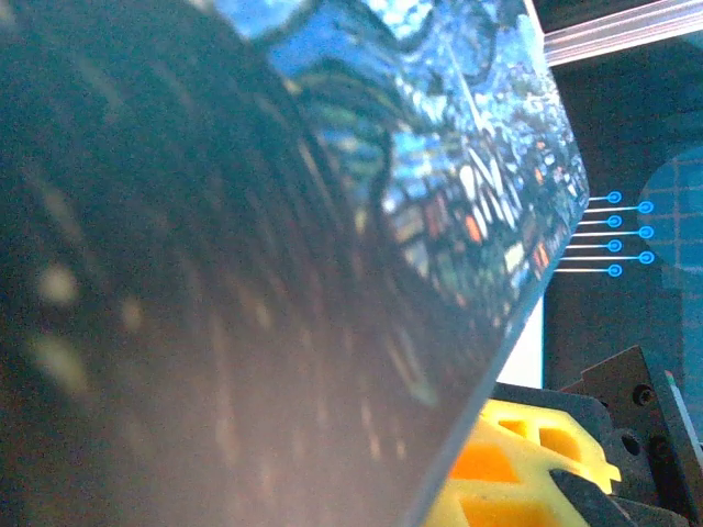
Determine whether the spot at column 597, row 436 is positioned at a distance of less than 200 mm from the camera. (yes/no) Yes
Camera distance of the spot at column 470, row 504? The range from the camera to the spot at column 470, row 504 is 57 mm.
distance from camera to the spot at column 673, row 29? The spot at column 673, row 29 appears at a camera distance of 609 mm.
